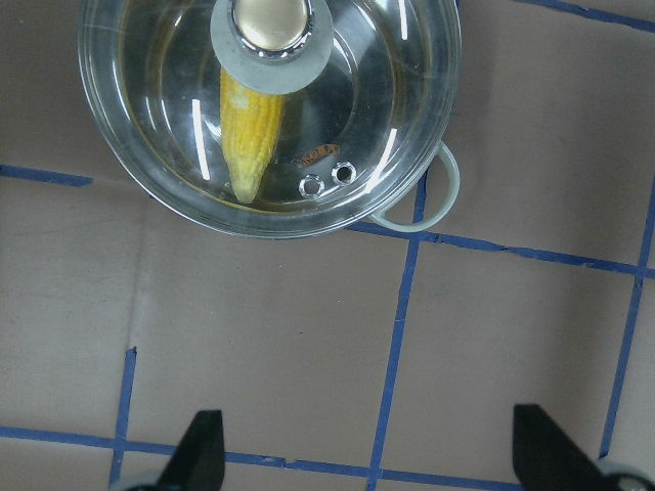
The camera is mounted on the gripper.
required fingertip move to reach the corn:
7 centimeters left, 14 centimeters up, 20 centimeters forward.
